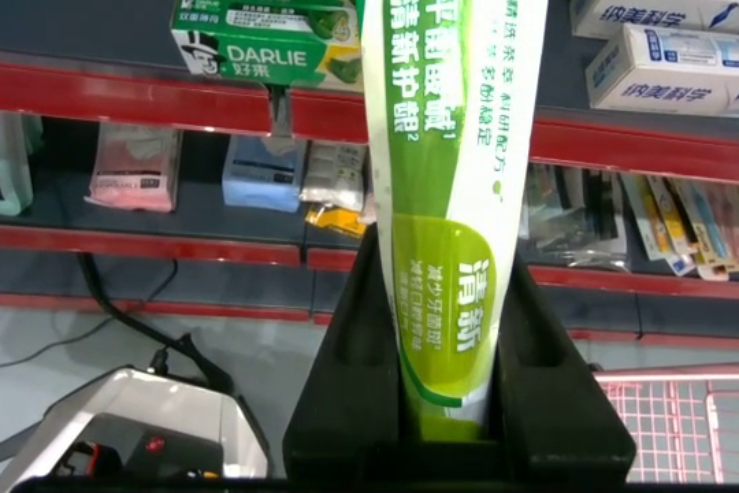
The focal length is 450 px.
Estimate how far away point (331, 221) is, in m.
0.737
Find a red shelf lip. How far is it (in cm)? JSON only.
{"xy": [48, 91], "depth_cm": 32.9}
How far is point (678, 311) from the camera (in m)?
1.220
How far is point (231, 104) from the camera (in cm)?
33.7
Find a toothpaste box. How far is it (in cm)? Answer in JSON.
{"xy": [663, 70], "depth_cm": 31.7}
